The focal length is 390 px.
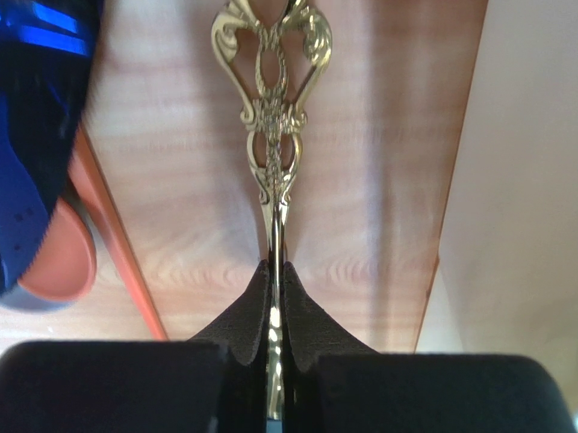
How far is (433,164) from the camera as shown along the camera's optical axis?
117 millimetres

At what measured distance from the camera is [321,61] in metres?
0.09

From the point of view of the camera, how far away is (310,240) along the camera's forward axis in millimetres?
143

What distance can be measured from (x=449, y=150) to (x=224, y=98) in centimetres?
6.5

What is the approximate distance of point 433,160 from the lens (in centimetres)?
11.6

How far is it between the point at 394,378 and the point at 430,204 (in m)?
0.11

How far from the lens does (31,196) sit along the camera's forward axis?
0.346 feet

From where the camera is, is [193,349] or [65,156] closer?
[193,349]

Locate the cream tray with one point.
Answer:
[539, 180]

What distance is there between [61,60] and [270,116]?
0.05 metres

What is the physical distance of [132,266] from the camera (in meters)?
0.15

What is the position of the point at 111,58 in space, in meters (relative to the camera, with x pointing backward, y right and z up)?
(-0.093, -0.043, 0.038)

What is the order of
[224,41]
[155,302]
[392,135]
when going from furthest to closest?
[155,302], [392,135], [224,41]

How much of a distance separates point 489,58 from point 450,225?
5.9 cm

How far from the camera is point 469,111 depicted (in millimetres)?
104

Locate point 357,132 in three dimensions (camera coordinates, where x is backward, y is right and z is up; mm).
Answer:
(-109, 19, 23)

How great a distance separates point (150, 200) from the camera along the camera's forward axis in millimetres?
129

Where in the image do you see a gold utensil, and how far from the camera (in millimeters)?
(273,118), 102 millimeters

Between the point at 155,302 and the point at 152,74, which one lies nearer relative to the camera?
the point at 152,74

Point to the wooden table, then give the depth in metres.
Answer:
(186,207), 0.131 metres
